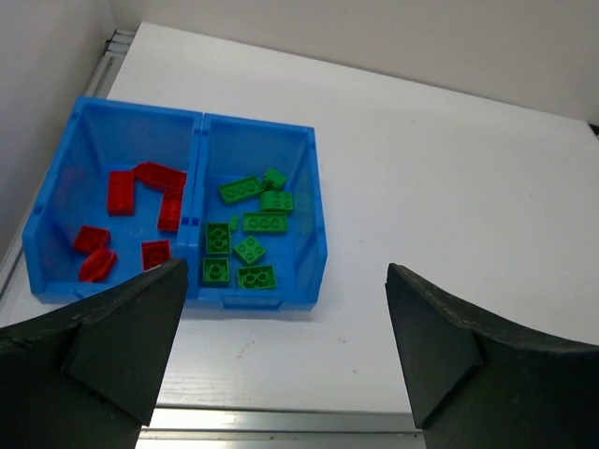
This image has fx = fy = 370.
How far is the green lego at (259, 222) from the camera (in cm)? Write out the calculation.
Real size: about 6.3 cm
Edges: (242, 222), (286, 222)
Size in pixels = 286 - 242 = 44 px
Distance from the camera = focal length * real size / size in pixels = 370 * 6.3 / 44 = 53.0 cm
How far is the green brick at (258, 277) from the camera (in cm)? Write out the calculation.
Real size: about 4.8 cm
Edges: (238, 277), (274, 277)
Size in pixels = 274 - 238 = 36 px
Distance from the camera = focal length * real size / size in pixels = 370 * 4.8 / 36 = 49.3 cm
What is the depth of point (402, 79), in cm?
84.5
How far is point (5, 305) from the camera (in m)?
0.41
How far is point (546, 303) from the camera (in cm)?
59.0
